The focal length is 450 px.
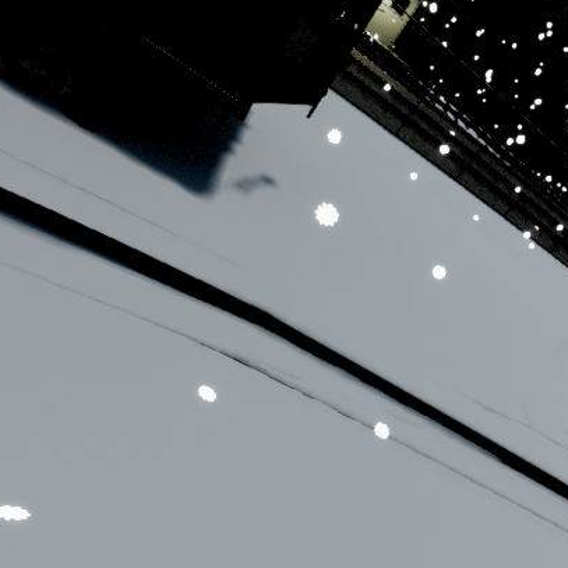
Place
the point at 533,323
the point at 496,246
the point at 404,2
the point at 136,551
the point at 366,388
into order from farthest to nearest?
the point at 404,2 > the point at 496,246 > the point at 533,323 > the point at 366,388 > the point at 136,551

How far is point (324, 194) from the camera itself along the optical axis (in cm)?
597

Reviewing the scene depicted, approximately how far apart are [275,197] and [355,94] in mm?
7114

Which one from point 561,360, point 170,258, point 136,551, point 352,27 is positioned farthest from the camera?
point 561,360

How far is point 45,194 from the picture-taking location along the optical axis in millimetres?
3327

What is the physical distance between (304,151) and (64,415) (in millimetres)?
5035

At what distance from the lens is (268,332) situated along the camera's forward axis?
384 cm

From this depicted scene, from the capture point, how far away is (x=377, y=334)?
168 inches

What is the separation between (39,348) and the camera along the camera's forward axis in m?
2.86

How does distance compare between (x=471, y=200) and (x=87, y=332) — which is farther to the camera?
(x=471, y=200)

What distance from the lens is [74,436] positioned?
2576mm

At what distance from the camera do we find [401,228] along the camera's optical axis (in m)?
6.64

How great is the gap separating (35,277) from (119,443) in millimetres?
1257

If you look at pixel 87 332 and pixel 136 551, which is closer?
pixel 136 551

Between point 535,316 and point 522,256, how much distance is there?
3560 millimetres

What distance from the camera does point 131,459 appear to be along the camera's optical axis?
2.64 meters

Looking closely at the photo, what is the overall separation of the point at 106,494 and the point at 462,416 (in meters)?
3.12

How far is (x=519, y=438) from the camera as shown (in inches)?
170

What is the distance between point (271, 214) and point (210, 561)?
332cm

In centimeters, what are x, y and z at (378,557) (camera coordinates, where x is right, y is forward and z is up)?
(66, 293, -190)

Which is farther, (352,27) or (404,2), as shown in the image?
(404,2)

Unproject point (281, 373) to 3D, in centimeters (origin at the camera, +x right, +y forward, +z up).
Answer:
(-1, 360, -73)

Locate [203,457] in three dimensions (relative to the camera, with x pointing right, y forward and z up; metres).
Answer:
(-0.50, 2.85, -1.10)
